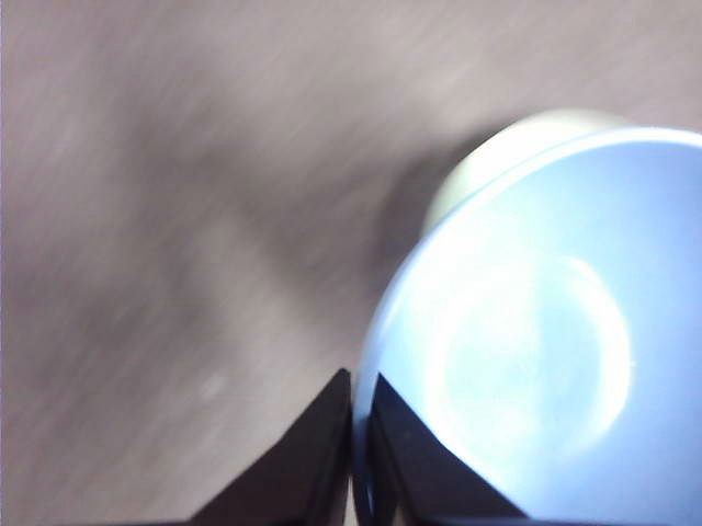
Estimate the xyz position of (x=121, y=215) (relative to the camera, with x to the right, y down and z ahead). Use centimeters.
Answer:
(-13.0, -2.6, 27.4)

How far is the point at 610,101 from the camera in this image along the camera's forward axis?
36.7 centimetres

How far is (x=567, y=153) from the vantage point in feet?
0.363

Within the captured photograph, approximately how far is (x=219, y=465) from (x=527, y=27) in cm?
35.2

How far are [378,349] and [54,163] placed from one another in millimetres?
251

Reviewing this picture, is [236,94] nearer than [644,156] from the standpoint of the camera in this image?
No

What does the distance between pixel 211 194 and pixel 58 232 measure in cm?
8.1

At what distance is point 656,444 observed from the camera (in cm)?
15.1

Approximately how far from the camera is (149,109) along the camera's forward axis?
11.45 inches

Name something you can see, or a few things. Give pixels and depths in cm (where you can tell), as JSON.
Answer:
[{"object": "plate", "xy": [525, 138]}, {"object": "bowl", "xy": [548, 350], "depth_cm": 15.7}]

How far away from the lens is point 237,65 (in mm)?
309

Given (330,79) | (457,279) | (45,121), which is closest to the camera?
(457,279)

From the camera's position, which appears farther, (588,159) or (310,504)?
(588,159)

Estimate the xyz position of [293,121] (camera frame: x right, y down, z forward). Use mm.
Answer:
(-41, -88, 309)

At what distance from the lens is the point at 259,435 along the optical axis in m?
0.260

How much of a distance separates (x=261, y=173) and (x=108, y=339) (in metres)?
0.123

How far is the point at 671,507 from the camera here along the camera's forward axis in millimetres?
142

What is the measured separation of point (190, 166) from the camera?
0.288 metres
